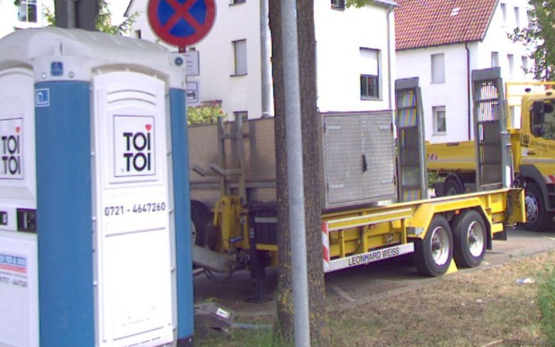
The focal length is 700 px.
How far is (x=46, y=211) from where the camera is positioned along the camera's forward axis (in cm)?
419

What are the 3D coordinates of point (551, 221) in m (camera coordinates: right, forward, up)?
(5.36, 14.02, -0.88)

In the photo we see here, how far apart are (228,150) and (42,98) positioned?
13.7 ft

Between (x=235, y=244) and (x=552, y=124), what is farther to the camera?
(x=552, y=124)

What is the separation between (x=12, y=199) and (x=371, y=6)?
93.0 ft

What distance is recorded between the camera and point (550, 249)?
10.1m

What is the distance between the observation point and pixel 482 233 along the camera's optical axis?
10.0 meters

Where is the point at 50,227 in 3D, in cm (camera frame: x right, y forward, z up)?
(-138, 420, -32)

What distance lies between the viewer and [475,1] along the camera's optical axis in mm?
40043

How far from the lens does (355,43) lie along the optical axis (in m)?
30.3

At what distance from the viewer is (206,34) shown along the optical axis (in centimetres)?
577

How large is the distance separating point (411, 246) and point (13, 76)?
5395 mm

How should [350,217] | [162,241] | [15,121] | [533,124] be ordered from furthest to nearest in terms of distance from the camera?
1. [533,124]
2. [350,217]
3. [162,241]
4. [15,121]

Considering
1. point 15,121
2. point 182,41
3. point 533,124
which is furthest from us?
point 533,124

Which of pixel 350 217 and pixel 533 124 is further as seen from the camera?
pixel 533 124

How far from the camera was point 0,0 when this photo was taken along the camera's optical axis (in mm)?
7581

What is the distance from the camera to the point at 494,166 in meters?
11.4

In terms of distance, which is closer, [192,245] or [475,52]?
[192,245]

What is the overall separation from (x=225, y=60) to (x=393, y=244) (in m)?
20.3

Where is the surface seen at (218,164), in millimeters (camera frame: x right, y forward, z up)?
(-655, 7644, 98)

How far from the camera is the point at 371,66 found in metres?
31.6

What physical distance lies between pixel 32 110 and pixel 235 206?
3906mm

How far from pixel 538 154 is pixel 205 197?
8.13 metres
